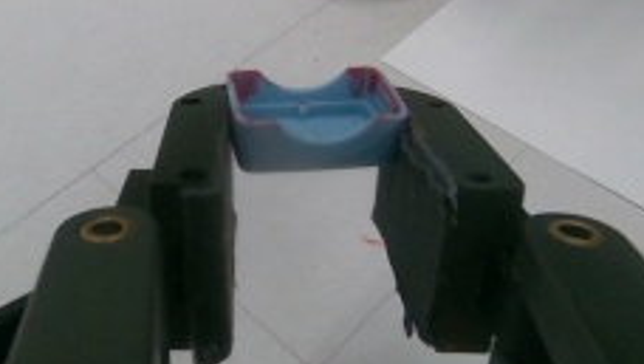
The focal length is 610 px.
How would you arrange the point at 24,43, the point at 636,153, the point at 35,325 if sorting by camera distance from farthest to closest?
1. the point at 24,43
2. the point at 636,153
3. the point at 35,325

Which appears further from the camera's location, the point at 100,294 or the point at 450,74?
the point at 450,74

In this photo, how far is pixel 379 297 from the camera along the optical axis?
159 millimetres

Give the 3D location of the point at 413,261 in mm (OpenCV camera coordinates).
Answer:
(14, 12, 96)

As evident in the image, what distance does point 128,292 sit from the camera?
0.064m

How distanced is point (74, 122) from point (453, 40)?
5.22 inches

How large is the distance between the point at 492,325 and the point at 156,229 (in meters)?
0.049

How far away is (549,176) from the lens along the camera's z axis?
18.5 cm

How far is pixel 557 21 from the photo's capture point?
0.229 m

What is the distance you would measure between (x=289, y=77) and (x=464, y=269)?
0.133 metres

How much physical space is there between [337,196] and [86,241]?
0.111 m

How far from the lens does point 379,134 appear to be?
4.00 inches

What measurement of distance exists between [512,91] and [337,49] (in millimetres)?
60

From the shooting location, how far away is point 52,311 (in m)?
0.060

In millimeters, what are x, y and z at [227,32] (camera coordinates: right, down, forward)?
(-35, -54, 221)

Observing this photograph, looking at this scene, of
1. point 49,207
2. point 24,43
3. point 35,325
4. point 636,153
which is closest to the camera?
point 35,325

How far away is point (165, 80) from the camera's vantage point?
20.5 centimetres

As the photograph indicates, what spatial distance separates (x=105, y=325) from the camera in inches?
2.32

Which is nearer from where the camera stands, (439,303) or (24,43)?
(439,303)

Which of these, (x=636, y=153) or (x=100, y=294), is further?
(x=636, y=153)

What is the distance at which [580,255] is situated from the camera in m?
0.075

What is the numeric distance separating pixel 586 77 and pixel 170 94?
13.8 cm

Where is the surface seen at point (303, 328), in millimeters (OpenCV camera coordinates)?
(-5, 37, 152)
